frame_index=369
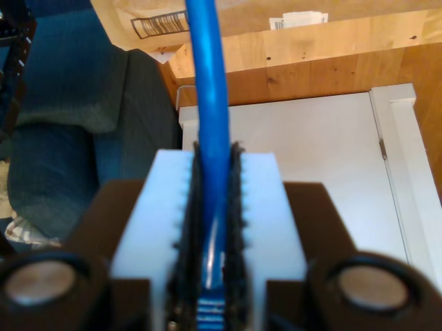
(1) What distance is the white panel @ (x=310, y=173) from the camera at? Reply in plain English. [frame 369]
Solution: That's 1.96 meters.
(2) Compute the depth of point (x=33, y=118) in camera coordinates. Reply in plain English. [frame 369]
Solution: Close to 1.15 meters.
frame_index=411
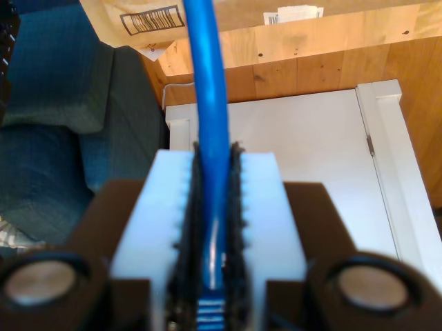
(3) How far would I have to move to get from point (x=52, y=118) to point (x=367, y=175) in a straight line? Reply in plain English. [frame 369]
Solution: About 1.36 meters.
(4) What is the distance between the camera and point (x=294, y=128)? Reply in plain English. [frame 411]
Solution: Depth: 2.08 meters.
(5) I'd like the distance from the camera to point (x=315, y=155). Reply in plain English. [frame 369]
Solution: 2.01 meters or so.
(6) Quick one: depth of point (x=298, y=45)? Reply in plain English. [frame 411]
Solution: The camera is 0.74 meters from point (x=298, y=45).
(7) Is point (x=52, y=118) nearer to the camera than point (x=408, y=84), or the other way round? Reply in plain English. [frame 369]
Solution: The nearer one is point (x=52, y=118).
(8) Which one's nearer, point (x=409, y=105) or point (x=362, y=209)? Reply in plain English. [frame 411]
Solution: Point (x=362, y=209) is closer to the camera.
